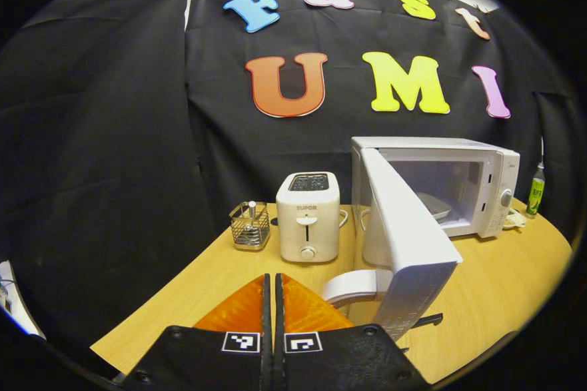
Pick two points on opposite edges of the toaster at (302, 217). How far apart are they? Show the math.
True size: about 11.7 cm
Edges: (277, 219), (340, 216)
Apparent size = sqrt((340 - 277)^2 + (219 - 216)^2) = 63 px
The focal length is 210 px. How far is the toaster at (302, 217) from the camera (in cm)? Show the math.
Depth = focal length * true size / apparent size = 210 * 11.7 / 63 = 39.0 cm
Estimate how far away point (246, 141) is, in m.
0.758
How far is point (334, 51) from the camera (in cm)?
63.1
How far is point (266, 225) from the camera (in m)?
0.500
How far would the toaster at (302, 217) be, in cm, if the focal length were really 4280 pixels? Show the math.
Depth = focal length * true size / apparent size = 4280 * 11.7 / 63 = 794.9 cm
